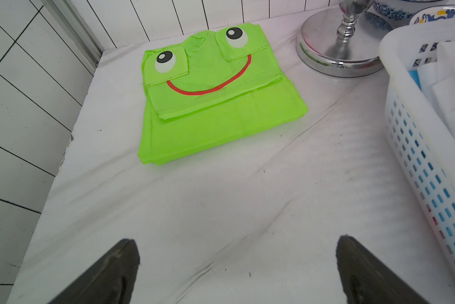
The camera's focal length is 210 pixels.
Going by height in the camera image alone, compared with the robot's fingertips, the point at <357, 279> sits lower.
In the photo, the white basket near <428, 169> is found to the right of the gripper.
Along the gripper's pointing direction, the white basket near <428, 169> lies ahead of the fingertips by 78 mm.
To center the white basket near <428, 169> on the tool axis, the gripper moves 168 mm right and 21 mm down.
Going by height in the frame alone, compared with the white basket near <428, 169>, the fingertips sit lower.
